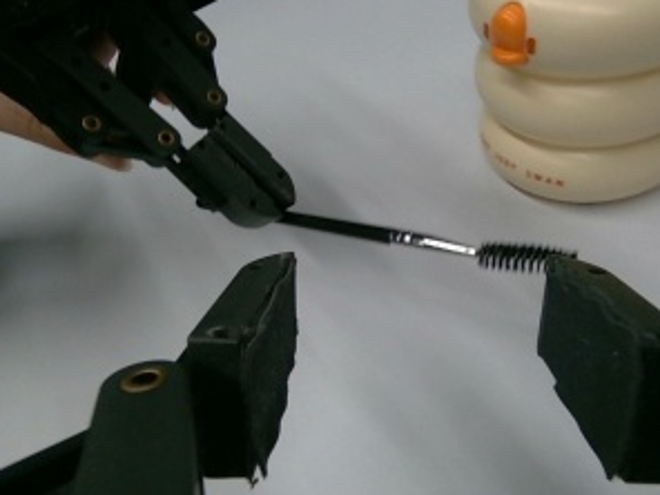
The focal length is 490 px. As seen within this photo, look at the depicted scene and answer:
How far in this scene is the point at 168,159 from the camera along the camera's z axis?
177mm

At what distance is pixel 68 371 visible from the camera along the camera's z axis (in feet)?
0.835

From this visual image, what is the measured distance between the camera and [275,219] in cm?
19.3

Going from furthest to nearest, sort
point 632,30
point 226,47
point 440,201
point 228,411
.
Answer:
1. point 226,47
2. point 440,201
3. point 632,30
4. point 228,411

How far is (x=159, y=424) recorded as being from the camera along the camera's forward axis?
0.195 feet

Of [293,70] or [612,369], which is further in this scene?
[293,70]

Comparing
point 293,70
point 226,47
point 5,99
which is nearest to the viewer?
point 5,99

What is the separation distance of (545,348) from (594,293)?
0.021 metres

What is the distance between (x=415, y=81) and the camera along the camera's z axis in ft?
1.086

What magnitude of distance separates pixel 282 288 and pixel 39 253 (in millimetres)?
304

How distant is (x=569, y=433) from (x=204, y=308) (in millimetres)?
177

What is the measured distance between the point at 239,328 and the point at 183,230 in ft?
0.791

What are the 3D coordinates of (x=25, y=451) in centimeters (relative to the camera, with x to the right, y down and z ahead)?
(-13.7, 9.3, 23.0)

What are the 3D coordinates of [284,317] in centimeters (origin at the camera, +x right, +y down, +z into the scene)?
(-0.8, 1.3, 8.9)

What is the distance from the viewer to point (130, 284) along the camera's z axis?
28.4cm

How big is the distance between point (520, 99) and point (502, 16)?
0.034 metres

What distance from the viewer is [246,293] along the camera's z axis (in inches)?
3.34

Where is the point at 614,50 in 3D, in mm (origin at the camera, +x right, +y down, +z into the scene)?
(98, -68, 160)

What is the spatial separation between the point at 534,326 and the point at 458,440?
2.17 inches

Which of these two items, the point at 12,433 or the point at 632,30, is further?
the point at 12,433

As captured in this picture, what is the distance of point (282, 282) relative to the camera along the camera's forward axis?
0.090 m

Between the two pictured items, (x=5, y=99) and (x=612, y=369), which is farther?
(x=5, y=99)

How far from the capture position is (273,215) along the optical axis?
188 mm
